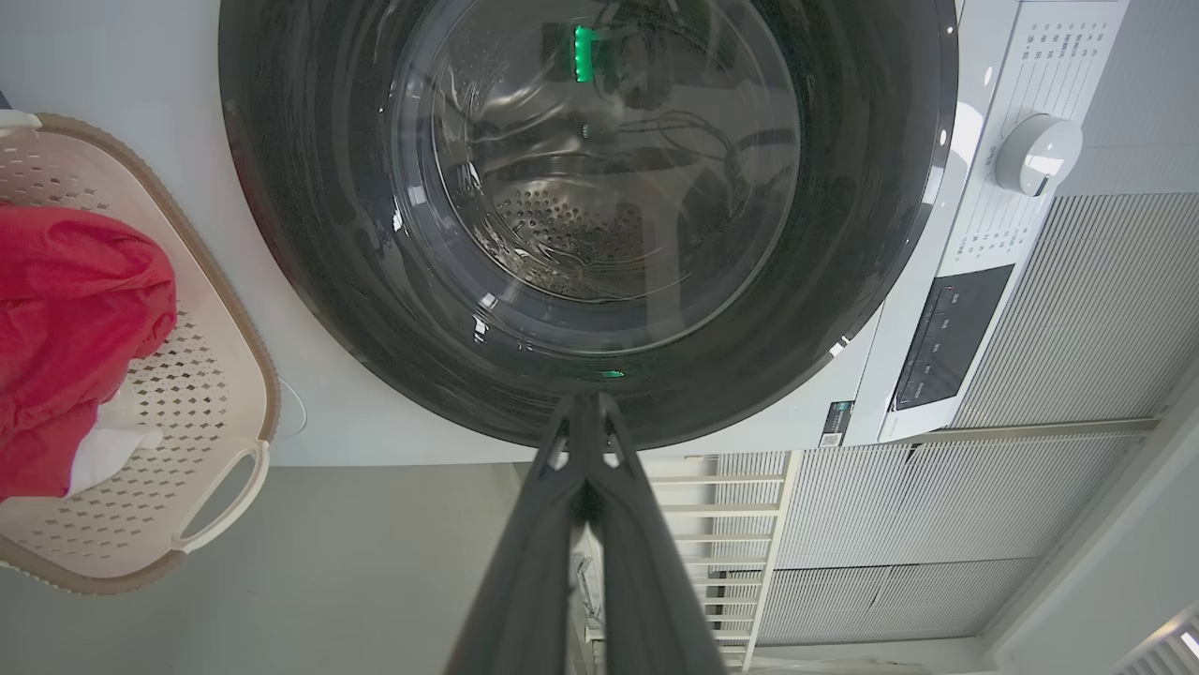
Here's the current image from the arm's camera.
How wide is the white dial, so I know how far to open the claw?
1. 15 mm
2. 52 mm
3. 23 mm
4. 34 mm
2.

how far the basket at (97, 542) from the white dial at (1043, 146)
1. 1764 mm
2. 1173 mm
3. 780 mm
3.

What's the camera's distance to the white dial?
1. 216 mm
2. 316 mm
2.

